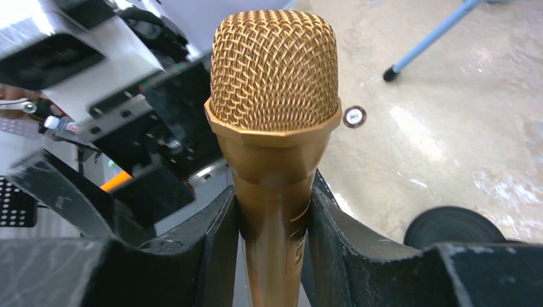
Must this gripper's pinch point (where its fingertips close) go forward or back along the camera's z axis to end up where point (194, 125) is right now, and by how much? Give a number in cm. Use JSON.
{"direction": "forward", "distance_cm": 3.3}

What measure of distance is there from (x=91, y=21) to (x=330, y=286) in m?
0.158

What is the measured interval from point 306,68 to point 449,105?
40.3 cm

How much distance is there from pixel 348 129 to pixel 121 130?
37.3cm

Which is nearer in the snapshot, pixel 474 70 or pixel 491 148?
pixel 491 148

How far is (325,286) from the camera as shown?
101 mm

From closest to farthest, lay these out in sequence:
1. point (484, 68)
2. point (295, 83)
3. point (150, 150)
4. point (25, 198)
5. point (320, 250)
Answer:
point (295, 83) → point (320, 250) → point (150, 150) → point (484, 68) → point (25, 198)

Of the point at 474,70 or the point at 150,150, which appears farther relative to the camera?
the point at 474,70

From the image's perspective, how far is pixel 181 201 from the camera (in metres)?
0.214

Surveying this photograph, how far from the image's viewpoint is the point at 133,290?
1.88 inches

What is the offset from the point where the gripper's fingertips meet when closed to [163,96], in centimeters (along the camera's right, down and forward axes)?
(-6.4, -6.2, 1.4)

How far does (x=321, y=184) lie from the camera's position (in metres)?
0.471

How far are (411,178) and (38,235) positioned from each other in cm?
240.4

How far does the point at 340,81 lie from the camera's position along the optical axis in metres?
0.509

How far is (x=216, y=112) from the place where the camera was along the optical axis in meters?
0.091

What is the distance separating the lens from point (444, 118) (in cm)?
40.0

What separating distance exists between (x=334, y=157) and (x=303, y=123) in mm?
398

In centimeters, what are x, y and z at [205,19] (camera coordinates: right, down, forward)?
(-16.4, -32.0, 64.0)

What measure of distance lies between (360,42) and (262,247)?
48.4 cm

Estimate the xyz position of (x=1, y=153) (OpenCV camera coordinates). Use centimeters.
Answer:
(-206.5, -3.1, 206.4)

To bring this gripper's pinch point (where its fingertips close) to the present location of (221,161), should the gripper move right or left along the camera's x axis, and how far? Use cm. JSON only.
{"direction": "left", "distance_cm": 4.1}

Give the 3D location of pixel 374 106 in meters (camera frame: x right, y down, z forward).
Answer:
(0.163, -0.084, 0.460)

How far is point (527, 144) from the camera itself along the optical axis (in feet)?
1.120

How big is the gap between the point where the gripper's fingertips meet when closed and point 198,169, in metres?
0.093

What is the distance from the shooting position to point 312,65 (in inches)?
3.27

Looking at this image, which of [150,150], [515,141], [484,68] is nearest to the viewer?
[150,150]
